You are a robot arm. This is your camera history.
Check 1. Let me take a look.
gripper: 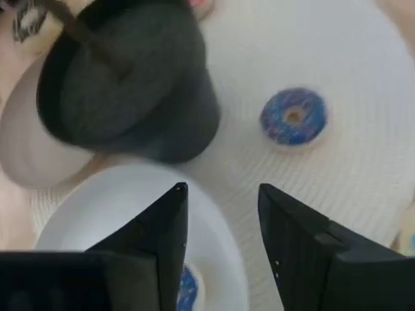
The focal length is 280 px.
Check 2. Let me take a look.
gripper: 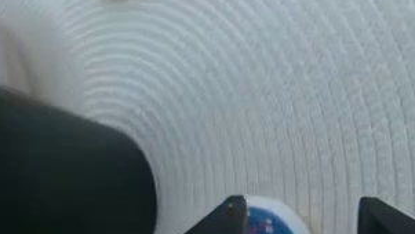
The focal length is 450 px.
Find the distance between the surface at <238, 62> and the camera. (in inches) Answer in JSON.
{"result_in": 7.8}
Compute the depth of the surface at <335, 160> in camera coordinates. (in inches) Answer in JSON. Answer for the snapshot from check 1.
{"result_in": 7.8}
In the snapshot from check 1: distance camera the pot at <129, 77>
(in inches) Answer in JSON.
{"result_in": 7.1}
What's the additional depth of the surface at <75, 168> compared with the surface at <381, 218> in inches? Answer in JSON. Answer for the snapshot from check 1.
{"result_in": 4.1}
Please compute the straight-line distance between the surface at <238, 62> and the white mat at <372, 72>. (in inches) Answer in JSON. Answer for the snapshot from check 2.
{"result_in": 2.4}
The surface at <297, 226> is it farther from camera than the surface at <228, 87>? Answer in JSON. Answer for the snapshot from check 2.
{"result": false}
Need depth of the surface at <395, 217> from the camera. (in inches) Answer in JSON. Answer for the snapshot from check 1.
{"result_in": 6.9}
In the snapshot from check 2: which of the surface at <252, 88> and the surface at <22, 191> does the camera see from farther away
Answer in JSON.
{"result": "surface at <252, 88>"}
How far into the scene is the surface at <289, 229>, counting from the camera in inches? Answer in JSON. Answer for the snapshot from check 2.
{"result_in": 6.0}
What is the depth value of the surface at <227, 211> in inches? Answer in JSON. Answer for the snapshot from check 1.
{"result_in": 8.5}
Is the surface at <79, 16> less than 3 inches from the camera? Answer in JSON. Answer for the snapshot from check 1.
{"result": false}
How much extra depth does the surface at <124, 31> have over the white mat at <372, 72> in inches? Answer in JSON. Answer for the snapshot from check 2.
{"result_in": 3.4}
